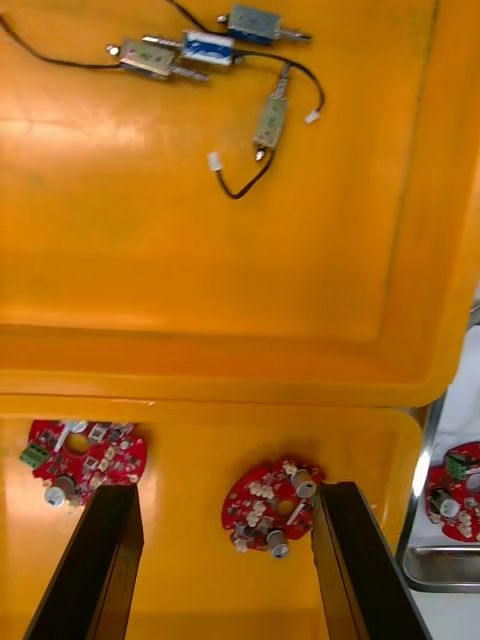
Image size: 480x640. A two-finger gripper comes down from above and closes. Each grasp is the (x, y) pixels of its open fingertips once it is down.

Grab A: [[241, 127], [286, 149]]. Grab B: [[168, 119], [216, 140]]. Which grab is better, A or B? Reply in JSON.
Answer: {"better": "A", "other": "misses"}

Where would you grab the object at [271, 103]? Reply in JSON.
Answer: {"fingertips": [[238, 122], [292, 140]]}

